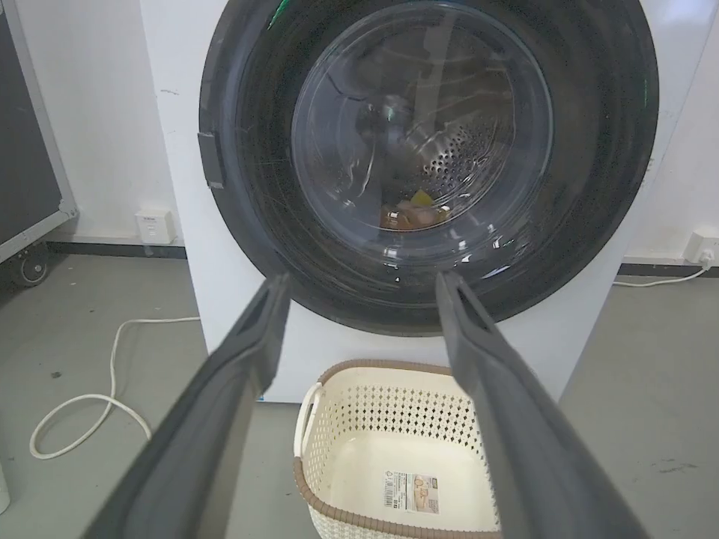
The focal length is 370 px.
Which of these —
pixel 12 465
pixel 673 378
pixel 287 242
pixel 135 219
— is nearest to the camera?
pixel 287 242

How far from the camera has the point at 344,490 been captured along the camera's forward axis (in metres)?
0.563

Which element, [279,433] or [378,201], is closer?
[378,201]

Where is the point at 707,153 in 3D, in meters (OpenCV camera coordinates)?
(0.955, -0.318, 0.937)

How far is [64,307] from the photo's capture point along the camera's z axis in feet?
3.114

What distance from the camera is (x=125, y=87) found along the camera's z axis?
3.043 feet

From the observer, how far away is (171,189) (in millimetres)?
1065

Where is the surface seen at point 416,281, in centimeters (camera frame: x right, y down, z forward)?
(7.7, 1.6, 49.2)

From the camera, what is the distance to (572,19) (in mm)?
332

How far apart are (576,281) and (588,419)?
34.4cm

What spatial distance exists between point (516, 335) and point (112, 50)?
1121 millimetres

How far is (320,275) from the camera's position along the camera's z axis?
1.602 ft

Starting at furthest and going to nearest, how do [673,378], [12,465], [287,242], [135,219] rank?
[135,219] → [673,378] → [12,465] → [287,242]

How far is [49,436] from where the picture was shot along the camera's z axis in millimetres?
633

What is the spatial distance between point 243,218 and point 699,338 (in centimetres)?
111.2

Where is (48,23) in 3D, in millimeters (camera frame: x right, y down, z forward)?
(-765, -604, 852)

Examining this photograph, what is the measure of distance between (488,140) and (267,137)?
10.57 inches

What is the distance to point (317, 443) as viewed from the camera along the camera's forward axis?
54.2 centimetres

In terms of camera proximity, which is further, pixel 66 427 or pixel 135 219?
pixel 135 219

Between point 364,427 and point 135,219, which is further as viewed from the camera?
point 135,219

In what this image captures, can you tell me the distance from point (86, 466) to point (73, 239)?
0.843m

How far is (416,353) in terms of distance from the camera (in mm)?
595

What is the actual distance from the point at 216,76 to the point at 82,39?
2.685ft
